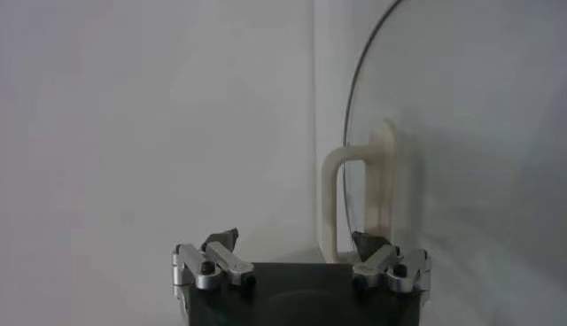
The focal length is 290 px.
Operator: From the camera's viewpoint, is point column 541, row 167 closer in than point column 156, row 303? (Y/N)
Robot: Y
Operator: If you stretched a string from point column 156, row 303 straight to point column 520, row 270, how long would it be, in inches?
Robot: 23.3 inches
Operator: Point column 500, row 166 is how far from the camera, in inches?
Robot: 5.0 inches
